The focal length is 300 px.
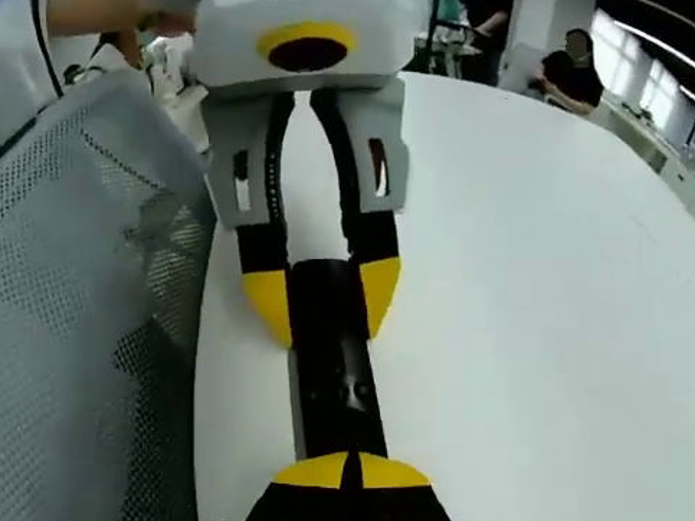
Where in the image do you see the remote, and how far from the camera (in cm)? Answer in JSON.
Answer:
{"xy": [335, 370], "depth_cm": 15.3}

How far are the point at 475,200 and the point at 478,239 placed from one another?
0.057 meters

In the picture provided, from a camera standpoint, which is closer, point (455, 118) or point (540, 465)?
point (540, 465)

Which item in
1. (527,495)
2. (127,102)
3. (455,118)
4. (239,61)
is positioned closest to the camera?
(239,61)

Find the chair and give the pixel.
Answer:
(30,370)

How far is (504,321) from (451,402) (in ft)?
0.234

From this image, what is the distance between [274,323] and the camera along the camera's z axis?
162mm

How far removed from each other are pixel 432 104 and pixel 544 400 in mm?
474

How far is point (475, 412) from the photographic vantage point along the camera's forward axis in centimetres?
14.2

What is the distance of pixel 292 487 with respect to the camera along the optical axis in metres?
0.071

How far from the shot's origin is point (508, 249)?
22.8cm

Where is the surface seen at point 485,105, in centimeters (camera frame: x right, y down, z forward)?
(26.9, -31.8, 50.5)

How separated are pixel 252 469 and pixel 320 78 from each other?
0.178 m

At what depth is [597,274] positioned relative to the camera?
0.724 feet

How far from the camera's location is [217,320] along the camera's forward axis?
17.4 centimetres

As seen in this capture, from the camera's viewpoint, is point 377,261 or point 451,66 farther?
point 451,66

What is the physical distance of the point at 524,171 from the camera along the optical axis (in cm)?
32.8

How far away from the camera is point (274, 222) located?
0.151 m

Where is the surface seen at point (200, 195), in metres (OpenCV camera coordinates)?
(-0.132, -0.063, 0.250)
